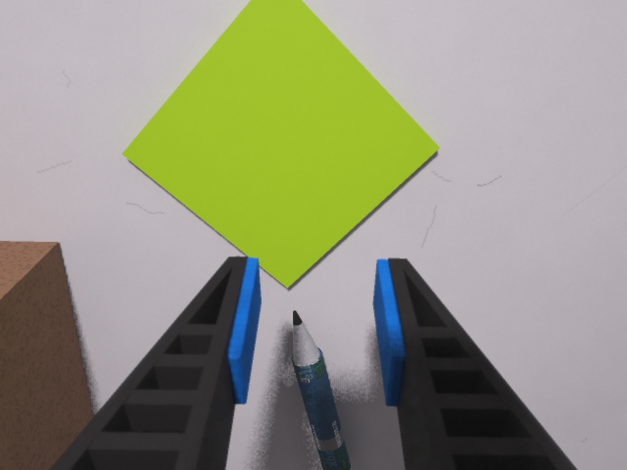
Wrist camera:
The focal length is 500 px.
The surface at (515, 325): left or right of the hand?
right
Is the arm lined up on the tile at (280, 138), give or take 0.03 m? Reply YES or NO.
YES
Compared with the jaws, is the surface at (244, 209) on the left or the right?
left
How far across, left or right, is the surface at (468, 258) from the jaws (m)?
right: 0.054 m
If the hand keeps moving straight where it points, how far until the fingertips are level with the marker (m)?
~0.043 m
